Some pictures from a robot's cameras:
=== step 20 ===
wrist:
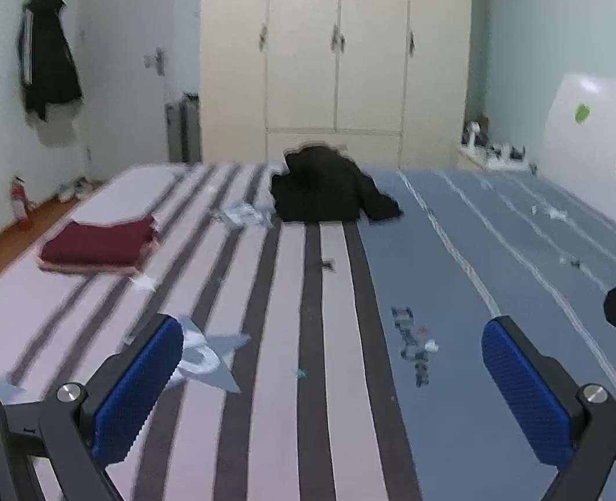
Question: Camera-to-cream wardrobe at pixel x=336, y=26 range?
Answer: approx. 166.5 centimetres

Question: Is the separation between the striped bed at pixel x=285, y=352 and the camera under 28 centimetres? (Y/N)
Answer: N

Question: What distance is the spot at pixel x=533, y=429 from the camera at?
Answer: approx. 7.7 centimetres

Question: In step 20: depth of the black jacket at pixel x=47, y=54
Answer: approx. 162.3 centimetres

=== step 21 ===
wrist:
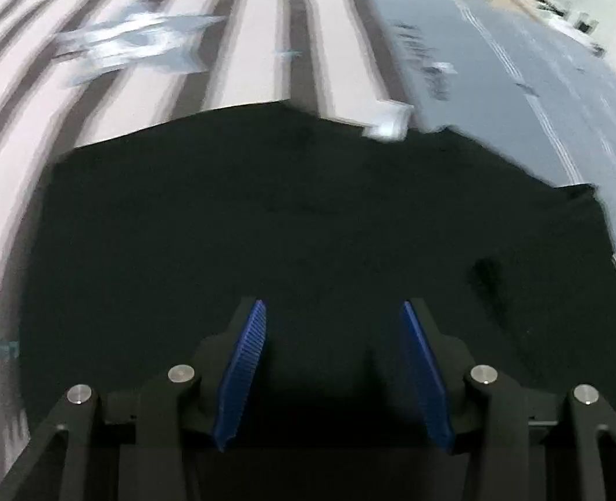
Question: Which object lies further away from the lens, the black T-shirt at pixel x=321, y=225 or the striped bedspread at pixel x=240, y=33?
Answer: the striped bedspread

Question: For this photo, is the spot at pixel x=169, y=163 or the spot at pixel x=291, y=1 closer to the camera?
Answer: the spot at pixel x=169, y=163

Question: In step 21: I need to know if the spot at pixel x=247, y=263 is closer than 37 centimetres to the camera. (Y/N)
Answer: Y

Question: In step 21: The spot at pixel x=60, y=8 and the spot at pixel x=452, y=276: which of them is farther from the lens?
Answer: the spot at pixel x=60, y=8

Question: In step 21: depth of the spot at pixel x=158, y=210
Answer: approx. 20.9 centimetres

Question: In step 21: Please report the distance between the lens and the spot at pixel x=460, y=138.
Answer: approx. 30.1 centimetres

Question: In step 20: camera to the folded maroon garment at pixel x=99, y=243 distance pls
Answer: approx. 74.3 centimetres

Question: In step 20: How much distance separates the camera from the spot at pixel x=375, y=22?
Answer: approx. 165.1 centimetres

